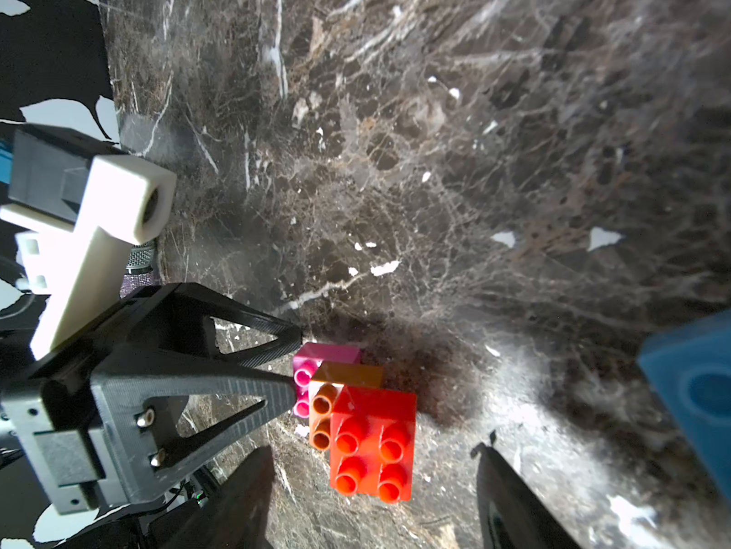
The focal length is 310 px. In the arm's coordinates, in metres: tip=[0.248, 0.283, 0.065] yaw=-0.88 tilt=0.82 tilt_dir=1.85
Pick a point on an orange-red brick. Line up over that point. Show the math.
Orange-red brick: pixel (373, 442)
Spot straight below the gripper: (459, 393)
Error right in the image ~ -0.015 m
Error up in the image ~ -0.011 m
Image right, in the arm's axes = (cos(yaw), sin(yaw)) = (cos(-0.88), sin(-0.88)) = (0.637, -0.771)
Image up, in the arm's axes = (-sin(yaw), cos(yaw)) = (0.771, 0.637)
Move = error right * image right + error up * image up = -0.015 * (0.637, -0.771) + (-0.011) * (0.771, 0.637) = (-0.018, 0.005) m
Goal = tip + move = (0.248, 0.283) + (-0.018, 0.005) = (0.230, 0.288) m
Length of the move = sqrt((-0.018)**2 + 0.005**2) = 0.019 m
Already lined up (within 0.02 m)? 0.019 < 0.02, so yes
